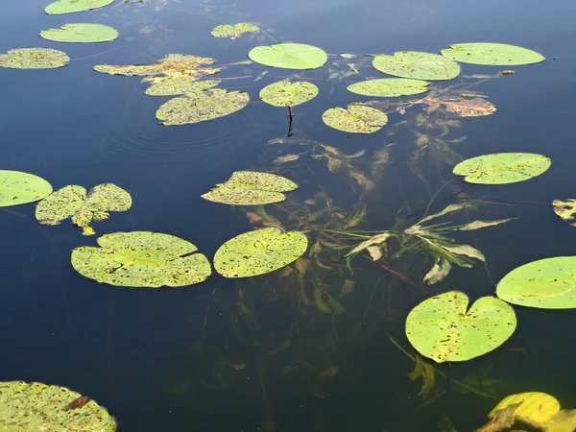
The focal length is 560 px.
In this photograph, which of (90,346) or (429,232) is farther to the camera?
(429,232)

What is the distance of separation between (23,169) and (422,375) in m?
3.07

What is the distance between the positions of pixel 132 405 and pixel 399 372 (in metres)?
1.14

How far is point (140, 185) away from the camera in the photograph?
371cm

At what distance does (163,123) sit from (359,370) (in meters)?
2.75

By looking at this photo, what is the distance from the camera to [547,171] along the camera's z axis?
3.54m

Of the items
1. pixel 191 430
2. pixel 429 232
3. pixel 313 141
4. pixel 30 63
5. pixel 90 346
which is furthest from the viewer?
pixel 30 63

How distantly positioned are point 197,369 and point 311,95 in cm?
277

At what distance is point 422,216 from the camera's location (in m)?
3.28

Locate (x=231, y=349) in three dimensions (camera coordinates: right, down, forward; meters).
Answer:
(-0.26, 0.62, 2.58)

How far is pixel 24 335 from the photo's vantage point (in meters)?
2.70

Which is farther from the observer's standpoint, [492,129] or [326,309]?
[492,129]

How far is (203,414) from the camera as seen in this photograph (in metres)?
2.29

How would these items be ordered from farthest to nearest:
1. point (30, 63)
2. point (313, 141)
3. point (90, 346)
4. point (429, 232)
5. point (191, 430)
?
point (30, 63)
point (313, 141)
point (429, 232)
point (90, 346)
point (191, 430)

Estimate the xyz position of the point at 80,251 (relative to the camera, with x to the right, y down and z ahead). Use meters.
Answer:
(-1.17, 0.20, 3.13)

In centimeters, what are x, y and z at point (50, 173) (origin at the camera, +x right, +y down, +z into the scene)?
(-165, -30, 387)

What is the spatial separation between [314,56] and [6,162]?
2848 mm

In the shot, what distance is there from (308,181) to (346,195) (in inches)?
11.4

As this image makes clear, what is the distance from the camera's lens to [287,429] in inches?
87.0

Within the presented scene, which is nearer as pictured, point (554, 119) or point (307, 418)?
point (307, 418)

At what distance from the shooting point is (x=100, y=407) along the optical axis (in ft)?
7.57

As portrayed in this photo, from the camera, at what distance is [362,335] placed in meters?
2.59

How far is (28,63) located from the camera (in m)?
5.50
